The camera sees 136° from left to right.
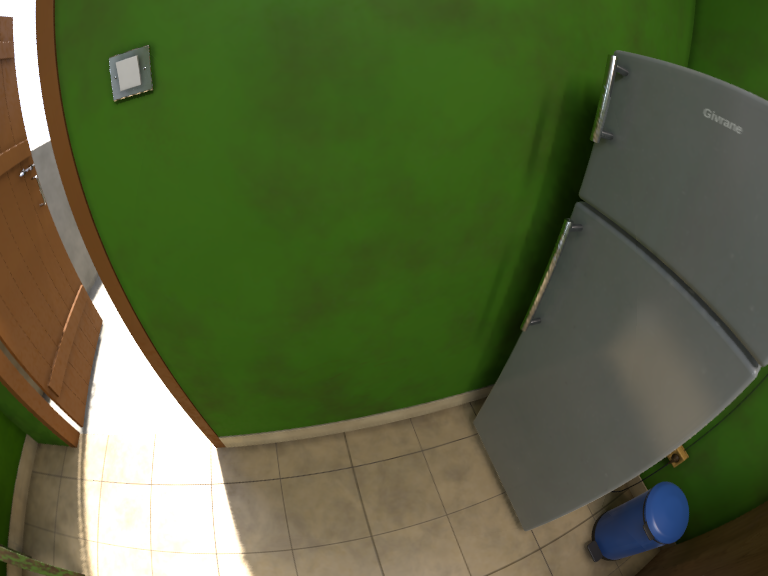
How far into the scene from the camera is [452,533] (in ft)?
3.123

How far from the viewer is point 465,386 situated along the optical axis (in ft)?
4.335

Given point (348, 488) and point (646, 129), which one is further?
point (348, 488)

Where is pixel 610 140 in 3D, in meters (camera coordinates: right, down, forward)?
(0.468, -0.305, 0.504)

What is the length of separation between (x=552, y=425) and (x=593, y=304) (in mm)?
395

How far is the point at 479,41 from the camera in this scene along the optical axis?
1.590 ft

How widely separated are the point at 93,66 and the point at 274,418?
46.86 inches

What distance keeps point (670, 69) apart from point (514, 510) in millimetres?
1460

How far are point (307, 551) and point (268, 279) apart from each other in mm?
984

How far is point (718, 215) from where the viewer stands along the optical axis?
12.23 inches

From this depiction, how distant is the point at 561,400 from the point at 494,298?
383mm

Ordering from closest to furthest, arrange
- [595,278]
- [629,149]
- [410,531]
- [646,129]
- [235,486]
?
[646,129] → [629,149] → [595,278] → [410,531] → [235,486]

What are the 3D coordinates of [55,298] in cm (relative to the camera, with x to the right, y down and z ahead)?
(-172.7, 5.5, 106.6)

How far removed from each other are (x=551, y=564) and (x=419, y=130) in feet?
4.989

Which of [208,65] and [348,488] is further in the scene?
[348,488]

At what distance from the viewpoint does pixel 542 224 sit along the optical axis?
84.0 centimetres

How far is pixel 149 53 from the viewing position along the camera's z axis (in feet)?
1.103

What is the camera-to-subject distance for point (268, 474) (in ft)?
3.593

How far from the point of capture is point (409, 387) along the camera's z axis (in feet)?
3.898

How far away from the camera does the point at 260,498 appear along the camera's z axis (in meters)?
1.010

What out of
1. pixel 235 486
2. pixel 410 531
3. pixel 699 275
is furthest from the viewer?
pixel 235 486

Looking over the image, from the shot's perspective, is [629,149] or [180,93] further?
[629,149]

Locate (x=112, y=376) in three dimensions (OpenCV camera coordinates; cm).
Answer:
(-152.2, 49.6, 131.2)
